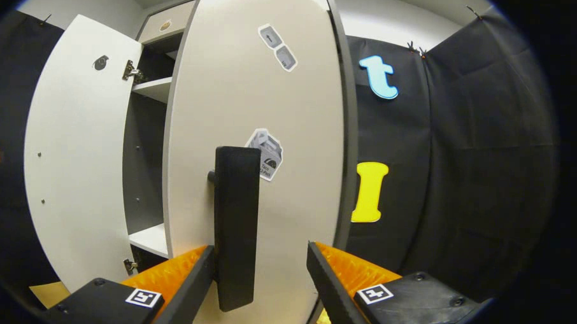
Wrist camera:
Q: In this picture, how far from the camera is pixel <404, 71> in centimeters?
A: 85.6
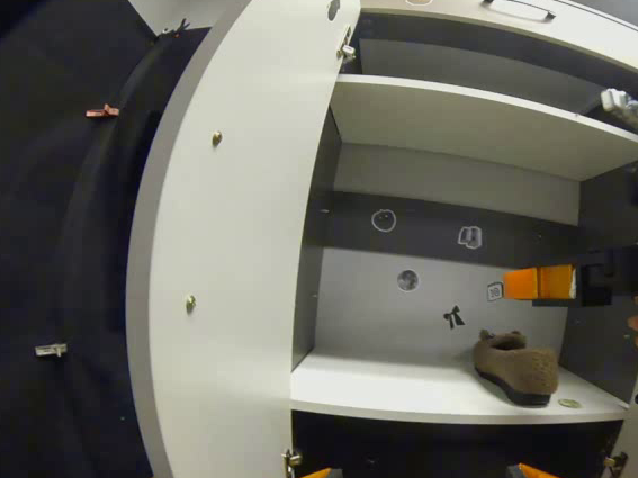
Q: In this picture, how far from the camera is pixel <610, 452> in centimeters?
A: 28.5
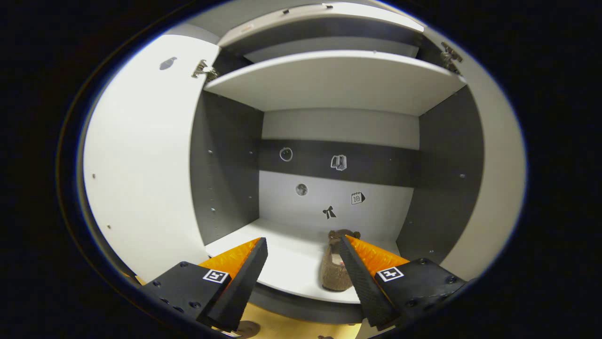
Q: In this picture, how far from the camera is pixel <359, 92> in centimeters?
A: 27.1
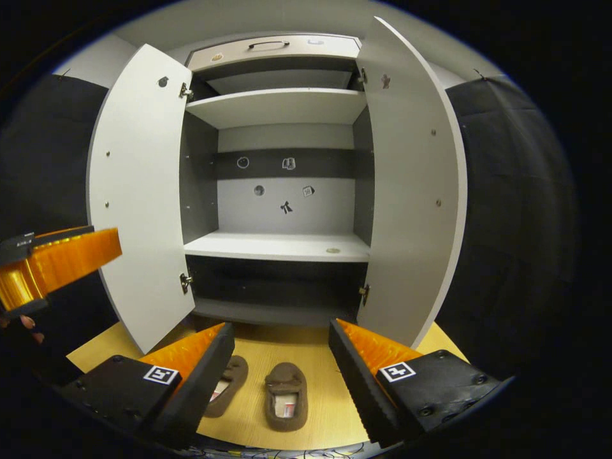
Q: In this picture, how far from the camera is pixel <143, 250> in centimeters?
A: 30.3
